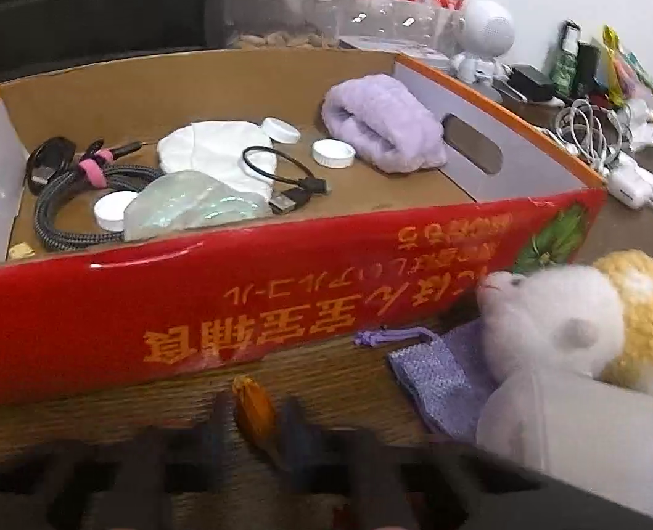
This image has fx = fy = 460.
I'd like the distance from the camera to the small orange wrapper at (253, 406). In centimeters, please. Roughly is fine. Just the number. 16
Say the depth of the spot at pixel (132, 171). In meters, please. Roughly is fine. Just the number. 0.26
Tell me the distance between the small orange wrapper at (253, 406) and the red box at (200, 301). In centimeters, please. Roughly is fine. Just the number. 4
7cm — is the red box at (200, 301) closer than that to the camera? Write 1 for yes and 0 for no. 0
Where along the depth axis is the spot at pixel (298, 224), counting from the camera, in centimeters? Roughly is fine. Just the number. 15
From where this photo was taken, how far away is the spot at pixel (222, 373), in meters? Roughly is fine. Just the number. 0.18
